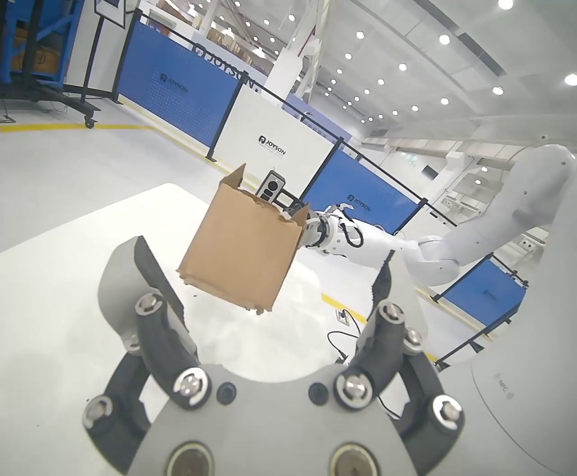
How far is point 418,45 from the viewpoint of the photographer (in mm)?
3616

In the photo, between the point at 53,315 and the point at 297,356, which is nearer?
the point at 53,315

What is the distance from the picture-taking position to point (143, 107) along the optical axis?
2.841 metres

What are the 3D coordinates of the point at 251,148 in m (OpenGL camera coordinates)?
(-0.319, 1.240, -2.860)

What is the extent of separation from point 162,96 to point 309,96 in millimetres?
3935

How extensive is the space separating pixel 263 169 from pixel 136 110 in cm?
200.7

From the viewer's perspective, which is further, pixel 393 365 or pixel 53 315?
pixel 53 315

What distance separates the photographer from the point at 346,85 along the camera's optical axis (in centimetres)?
540.5

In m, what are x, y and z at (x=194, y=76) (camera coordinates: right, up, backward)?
(-1.009, 2.047, -2.568)

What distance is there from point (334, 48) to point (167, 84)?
4.451m

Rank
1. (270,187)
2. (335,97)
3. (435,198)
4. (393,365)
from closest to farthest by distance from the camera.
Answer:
1. (393,365)
2. (270,187)
3. (435,198)
4. (335,97)

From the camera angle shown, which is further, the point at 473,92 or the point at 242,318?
the point at 473,92

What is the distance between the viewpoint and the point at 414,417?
0.062 m

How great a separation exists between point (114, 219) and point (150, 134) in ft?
9.098

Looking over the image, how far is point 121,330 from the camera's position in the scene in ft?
0.249

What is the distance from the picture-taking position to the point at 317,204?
306.3 cm

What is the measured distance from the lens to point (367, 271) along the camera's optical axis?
288.8 cm

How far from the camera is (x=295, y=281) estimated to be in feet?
2.141

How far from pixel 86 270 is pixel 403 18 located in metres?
5.377

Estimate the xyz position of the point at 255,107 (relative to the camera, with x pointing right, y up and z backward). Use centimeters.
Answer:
(-25.2, 166.5, -263.7)

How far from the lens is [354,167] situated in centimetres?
278.1

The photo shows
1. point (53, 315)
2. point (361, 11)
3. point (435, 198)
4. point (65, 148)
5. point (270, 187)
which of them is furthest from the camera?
point (435, 198)

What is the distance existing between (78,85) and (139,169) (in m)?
1.594
